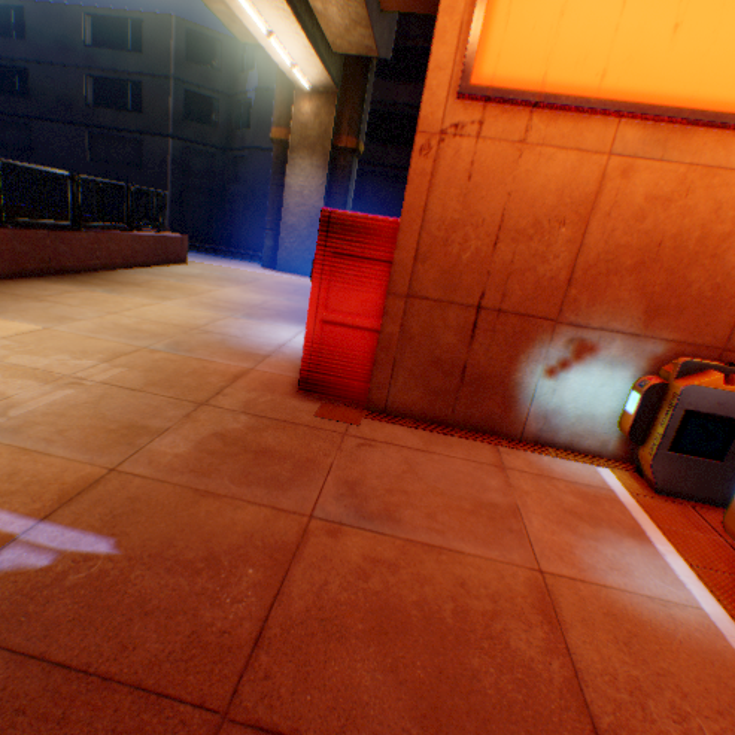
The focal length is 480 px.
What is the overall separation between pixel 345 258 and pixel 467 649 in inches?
154

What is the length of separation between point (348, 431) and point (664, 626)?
2839mm

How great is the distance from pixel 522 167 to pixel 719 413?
2.75 meters

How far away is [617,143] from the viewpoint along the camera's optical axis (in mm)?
4553

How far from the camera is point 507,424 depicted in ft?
17.2

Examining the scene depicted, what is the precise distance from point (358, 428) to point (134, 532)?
2.55 meters

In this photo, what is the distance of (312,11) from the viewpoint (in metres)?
12.6

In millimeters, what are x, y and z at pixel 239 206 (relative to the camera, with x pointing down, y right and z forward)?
(-10141, -8301, 30847)

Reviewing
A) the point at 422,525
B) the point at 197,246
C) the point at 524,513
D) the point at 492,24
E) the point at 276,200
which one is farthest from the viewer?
the point at 197,246

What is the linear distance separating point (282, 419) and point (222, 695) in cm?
302

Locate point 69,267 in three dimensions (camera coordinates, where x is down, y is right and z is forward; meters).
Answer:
(-2.27, -6.90, 10.69)

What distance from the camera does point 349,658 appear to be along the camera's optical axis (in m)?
2.11

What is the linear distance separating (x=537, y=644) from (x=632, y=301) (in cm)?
354

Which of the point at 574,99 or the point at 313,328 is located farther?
the point at 313,328

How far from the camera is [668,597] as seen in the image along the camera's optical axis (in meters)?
3.06

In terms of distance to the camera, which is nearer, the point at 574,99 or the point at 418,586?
the point at 418,586

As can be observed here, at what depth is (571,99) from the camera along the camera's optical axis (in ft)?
14.2

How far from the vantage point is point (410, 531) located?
322 cm

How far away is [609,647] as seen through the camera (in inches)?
99.2

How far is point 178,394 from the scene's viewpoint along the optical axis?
4862mm

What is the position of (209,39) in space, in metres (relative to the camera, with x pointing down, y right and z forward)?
(-19.00, -9.36, 28.91)

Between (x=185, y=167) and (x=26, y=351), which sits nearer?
(x=26, y=351)

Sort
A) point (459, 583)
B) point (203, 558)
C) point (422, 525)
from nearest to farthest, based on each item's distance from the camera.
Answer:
1. point (203, 558)
2. point (459, 583)
3. point (422, 525)
